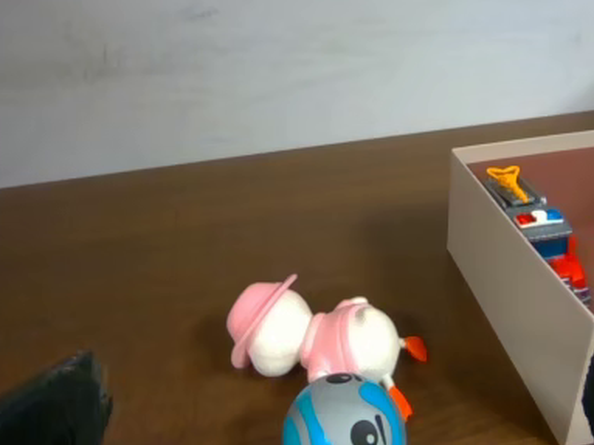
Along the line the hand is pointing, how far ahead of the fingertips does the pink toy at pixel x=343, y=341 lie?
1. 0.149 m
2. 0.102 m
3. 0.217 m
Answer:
1. 0.149 m
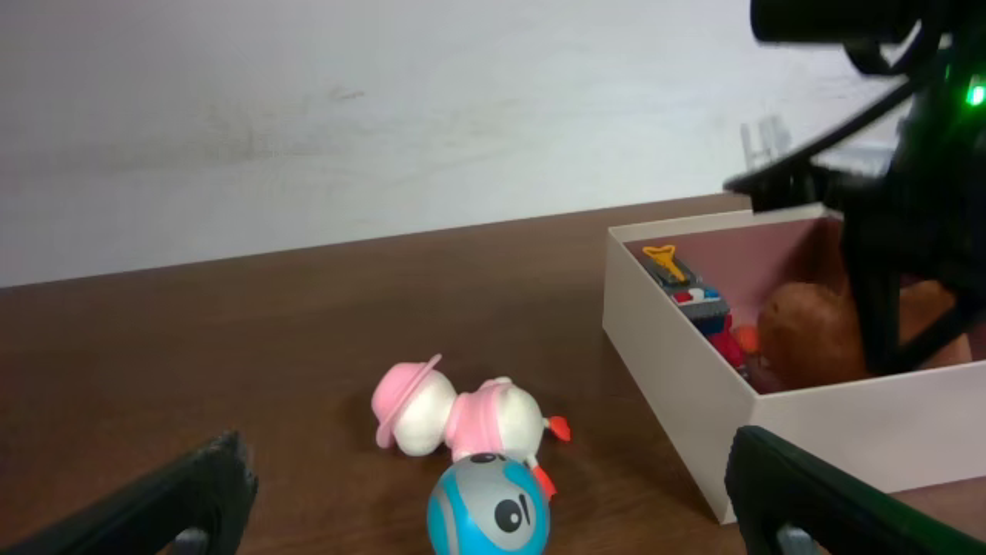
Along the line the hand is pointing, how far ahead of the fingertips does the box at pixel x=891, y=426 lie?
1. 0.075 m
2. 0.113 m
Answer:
2. 0.113 m
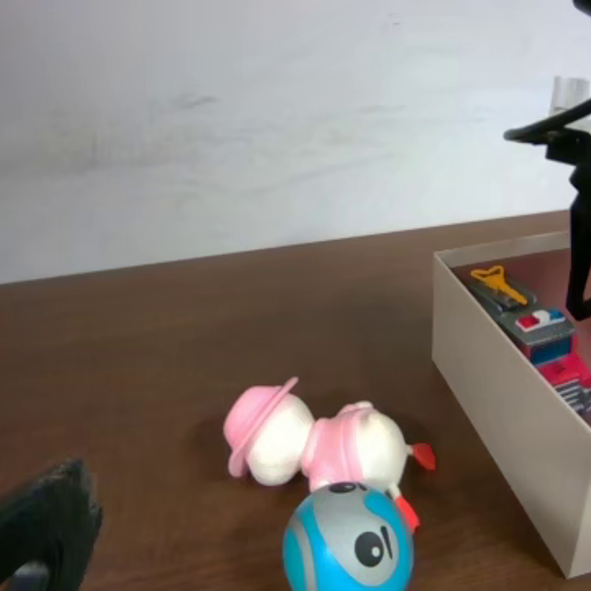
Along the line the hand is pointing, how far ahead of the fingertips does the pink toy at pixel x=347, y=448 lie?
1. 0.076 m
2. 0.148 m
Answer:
2. 0.148 m
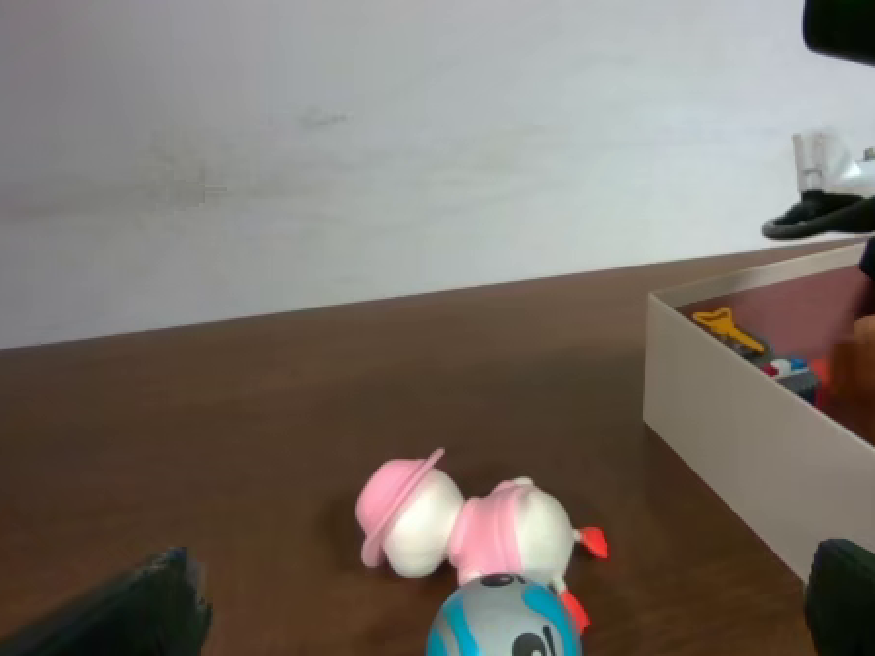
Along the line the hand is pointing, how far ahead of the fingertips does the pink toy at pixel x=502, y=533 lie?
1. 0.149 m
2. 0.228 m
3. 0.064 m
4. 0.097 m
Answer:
1. 0.149 m
